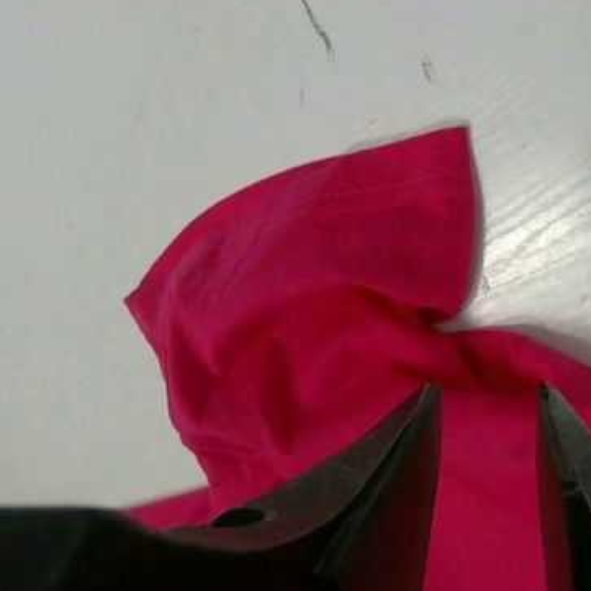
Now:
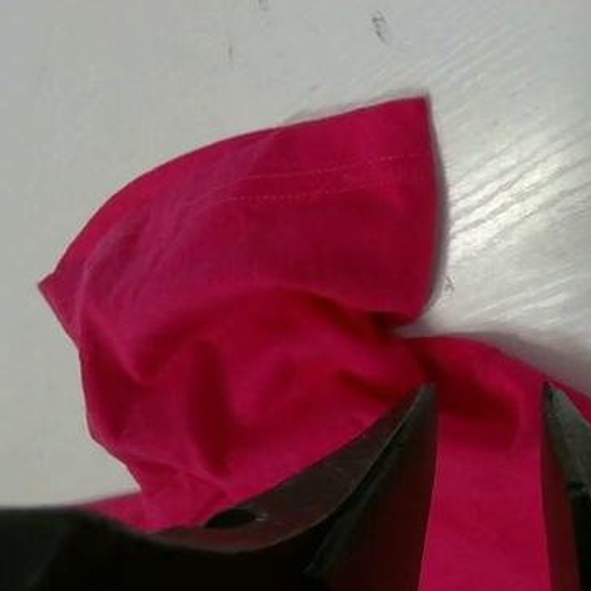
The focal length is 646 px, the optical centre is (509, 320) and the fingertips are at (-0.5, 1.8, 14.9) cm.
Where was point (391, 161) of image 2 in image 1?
[437, 179]
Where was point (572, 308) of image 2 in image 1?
out of view
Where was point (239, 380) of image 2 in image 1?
[304, 370]
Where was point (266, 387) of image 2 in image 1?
[328, 375]
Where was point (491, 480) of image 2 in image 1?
[524, 453]
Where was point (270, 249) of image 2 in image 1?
[336, 253]
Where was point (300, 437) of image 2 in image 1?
[357, 418]
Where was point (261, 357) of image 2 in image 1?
[324, 349]
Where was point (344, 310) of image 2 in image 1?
[397, 306]
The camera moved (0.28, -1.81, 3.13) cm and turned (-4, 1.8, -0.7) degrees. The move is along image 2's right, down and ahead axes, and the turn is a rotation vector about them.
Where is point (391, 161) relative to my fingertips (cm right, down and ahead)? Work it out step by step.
Same point in image 1: (437, 179)
Lens distortion: small
Without the rotation = (437, 179) rotated by (4, -1.8, 0.7) degrees = (417, 129)
Disparity in y = 129 − 161 = -32 px
Pixels from centre = 129 − 320 = -191 px
Depth = (focal length × move down − pixels from centre × move ahead) / disparity = (646 × (-1.81) − (-191) × 3.13) / (-32) = (-1169.26 − (-597.83)) / (-32) = -571.43 / (-32) = 17.9 cm
Right of the camera = (x − centre x) × depth / focal length = (391 − 509) × 17.9 / 646 = -3.3 cm
Down from the camera = (y − centre y) × depth / focal length = (161 − 320) × 17.9 / 646 = -4.4 cm
From the fingertips = (right, down, depth) − fingertips = (-3.3, -4.4, 17.9) − (-0.5, 1.8, 14.9) = (-2.8, -6.2, 3.0) cm
Between the fingers? no
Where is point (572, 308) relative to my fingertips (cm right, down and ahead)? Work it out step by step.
Same point in image 1: out of view, so can't triangulate
Depth by eye ≈ 18.3 cm
Right of the camera = (x − centre x) × depth / focal length = (572 − 509) × 18.3 / 646 = 1.8 cm
Down from the camera = (y − centre y) × depth / focal length = (308 − 320) × 18.3 / 646 = -0.3 cm
From the fingertips = (right, down, depth) − fingertips = (1.8, -0.3, 18.3) − (-0.5, 1.8, 14.9) = (2.3, -2.1, 3.4) cm
Between the fingers? no
